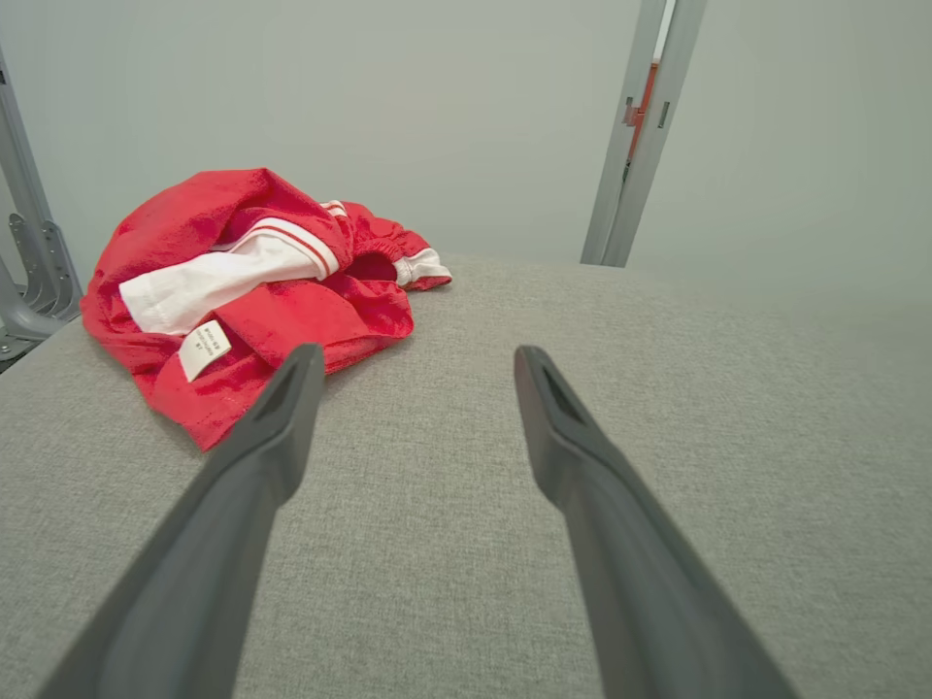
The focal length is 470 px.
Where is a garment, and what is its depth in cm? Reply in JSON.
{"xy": [248, 255], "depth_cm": 31.9}
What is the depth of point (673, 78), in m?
0.635
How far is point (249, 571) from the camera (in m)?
0.067
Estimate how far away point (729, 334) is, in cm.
35.6
